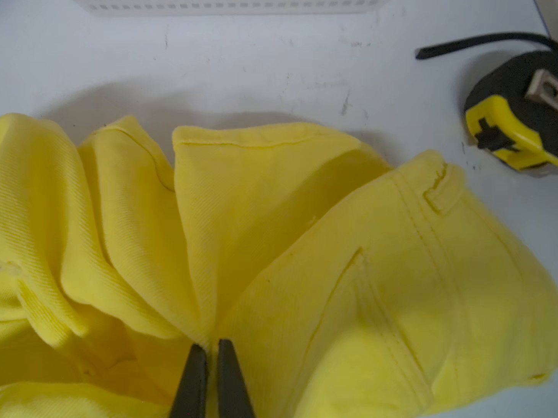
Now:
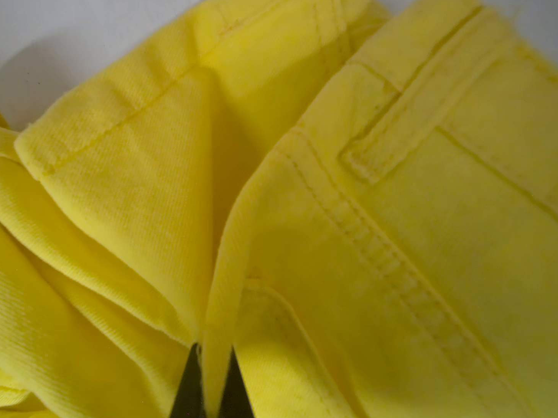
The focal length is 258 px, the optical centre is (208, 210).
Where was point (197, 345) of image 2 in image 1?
moved
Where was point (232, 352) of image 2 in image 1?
moved
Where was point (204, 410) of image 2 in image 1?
on the gripper
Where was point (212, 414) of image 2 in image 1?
on the gripper
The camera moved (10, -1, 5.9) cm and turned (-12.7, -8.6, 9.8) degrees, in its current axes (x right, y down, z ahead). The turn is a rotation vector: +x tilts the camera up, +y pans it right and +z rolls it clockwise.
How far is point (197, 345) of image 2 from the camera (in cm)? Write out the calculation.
Same point in image 1: it moved, so can't triangulate
Depth ≈ 8.8 cm
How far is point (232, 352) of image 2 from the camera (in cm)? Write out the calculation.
Same point in image 1: it moved, so can't triangulate
Depth ≈ 8.0 cm
